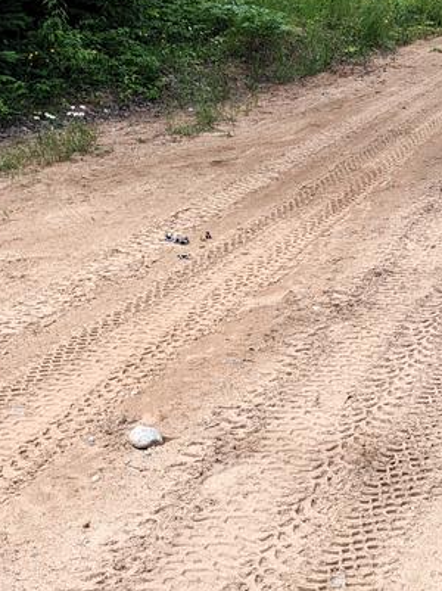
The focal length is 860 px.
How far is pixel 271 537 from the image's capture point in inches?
118

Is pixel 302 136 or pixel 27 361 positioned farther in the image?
pixel 302 136

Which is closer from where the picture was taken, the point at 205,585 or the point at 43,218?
the point at 205,585

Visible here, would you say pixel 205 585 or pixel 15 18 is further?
pixel 15 18

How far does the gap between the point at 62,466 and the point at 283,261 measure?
7.56ft

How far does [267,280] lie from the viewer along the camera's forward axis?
5031 mm

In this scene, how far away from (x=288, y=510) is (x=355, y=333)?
57.0 inches

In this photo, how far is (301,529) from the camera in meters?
3.03

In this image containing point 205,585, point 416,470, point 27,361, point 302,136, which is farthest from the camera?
point 302,136

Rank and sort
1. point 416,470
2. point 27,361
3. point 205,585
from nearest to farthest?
point 205,585, point 416,470, point 27,361

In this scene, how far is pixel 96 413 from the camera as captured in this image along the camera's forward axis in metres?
3.75

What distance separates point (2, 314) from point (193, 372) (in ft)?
4.15

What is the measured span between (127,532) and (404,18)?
12.7 m

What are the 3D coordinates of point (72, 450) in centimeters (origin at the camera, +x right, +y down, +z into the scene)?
(-60, 63, 351)

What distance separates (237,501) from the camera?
3187 millimetres

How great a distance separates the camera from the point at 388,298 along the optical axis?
476 cm

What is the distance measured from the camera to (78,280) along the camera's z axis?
16.7 ft

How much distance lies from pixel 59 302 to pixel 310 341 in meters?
1.46

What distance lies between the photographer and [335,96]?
9.93m

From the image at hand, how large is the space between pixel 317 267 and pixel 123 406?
1.85m

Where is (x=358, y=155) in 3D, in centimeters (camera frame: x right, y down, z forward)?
(121, -123, 748)

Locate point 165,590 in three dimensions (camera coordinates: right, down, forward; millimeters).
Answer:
(-177, 943, 2789)

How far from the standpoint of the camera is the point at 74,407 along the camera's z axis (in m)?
3.80
